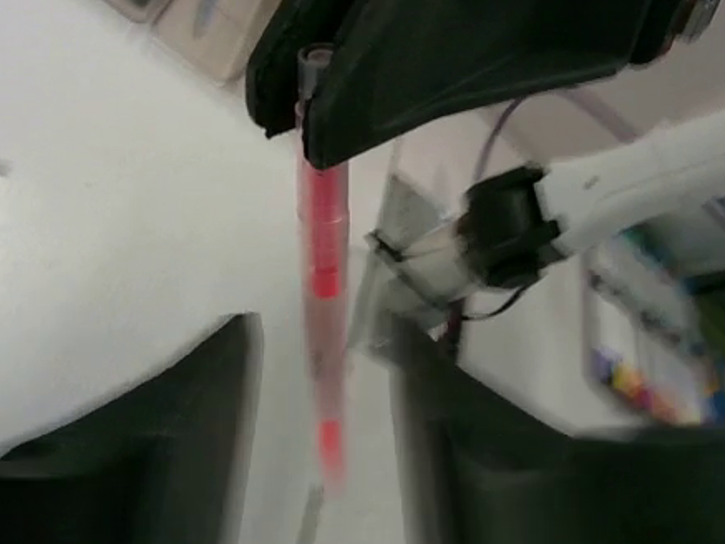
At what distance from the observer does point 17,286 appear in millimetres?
375

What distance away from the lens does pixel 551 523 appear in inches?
1.66

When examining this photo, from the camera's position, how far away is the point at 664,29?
131mm

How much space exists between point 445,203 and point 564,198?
23.2 cm

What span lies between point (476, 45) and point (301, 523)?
0.400 meters

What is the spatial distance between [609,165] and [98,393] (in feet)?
1.223

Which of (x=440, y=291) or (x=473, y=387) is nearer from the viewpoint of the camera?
(x=473, y=387)

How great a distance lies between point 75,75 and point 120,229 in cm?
11.8

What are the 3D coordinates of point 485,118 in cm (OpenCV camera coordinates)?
(15.5, -19.5, 82.0)

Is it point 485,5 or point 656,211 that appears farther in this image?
point 656,211

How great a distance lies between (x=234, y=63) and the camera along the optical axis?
1.816 feet

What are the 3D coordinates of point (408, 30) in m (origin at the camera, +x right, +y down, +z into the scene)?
(0.007, -0.039, 0.103)

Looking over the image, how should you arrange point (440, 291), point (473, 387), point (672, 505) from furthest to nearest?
point (440, 291) → point (473, 387) → point (672, 505)

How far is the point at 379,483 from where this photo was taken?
0.505 metres

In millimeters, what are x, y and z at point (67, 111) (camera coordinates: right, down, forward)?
(-202, -109, 434)

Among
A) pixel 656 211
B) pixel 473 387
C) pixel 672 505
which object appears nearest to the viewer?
pixel 672 505

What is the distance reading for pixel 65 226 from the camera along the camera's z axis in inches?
15.99

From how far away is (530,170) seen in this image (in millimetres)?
499

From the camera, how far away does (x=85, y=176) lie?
0.427m

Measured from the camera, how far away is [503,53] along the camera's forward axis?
0.419 feet

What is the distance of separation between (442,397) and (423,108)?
0.174 feet

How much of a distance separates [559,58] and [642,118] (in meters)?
0.742

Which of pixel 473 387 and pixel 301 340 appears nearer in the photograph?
pixel 473 387
